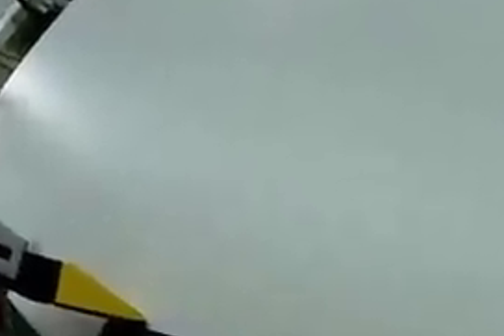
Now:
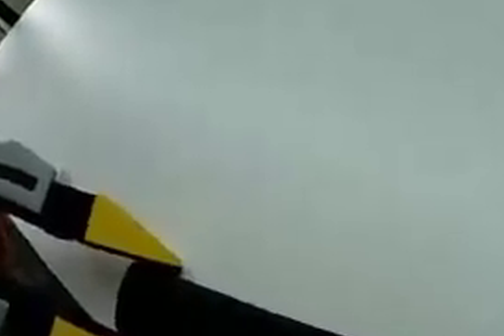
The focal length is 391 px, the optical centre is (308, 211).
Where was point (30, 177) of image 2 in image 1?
[5, 248]
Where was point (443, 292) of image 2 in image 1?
[390, 317]
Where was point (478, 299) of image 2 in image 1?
[426, 320]
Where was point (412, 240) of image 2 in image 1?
[355, 271]
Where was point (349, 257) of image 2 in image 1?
[297, 294]
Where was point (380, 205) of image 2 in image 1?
[323, 241]
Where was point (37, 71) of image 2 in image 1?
[17, 144]
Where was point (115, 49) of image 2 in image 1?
[85, 118]
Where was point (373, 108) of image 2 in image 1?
[312, 149]
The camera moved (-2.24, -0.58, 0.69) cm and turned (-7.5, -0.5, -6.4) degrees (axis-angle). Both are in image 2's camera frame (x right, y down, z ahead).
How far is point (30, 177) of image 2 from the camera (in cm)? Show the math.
Match in image 1: (5, 248)
Lens distortion: too large to triangulate
Depth: about 13.9 cm
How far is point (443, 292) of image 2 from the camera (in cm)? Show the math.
Match in image 1: (390, 317)
Lens distortion: too large to triangulate
Depth: about 13.8 cm
